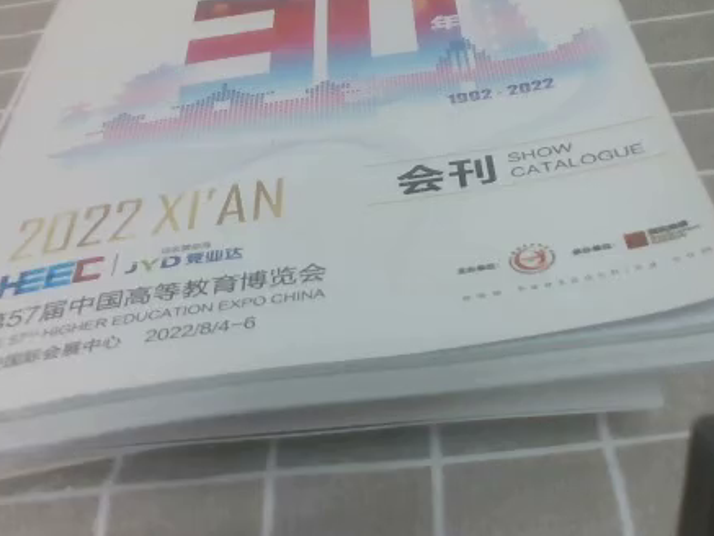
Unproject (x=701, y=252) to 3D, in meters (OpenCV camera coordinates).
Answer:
(0.081, -0.004, 0.232)

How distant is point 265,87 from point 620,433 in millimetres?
159

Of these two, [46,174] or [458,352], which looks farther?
[46,174]

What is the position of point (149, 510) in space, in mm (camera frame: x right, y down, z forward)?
(-55, 65, 264)

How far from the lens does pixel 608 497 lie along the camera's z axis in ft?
0.797

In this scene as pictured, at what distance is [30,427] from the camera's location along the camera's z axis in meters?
0.240

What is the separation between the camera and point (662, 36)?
39.7 cm

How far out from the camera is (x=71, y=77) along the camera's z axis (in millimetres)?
355

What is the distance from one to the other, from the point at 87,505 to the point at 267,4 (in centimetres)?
19.6

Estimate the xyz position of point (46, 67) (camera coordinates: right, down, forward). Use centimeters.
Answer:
(-11.1, -7.2, 36.4)

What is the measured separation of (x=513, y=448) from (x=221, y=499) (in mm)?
79

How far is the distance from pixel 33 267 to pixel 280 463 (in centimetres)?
8.7

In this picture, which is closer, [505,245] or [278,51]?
[505,245]

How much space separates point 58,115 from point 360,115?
10.6 centimetres

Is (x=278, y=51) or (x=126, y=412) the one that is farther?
(x=278, y=51)

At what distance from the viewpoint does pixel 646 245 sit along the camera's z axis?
0.779 ft

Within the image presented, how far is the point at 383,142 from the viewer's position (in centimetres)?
29.1

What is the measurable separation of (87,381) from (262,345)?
4.3 centimetres

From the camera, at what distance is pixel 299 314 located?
242 mm

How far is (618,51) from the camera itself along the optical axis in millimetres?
305

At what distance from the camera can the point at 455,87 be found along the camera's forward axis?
0.307 m
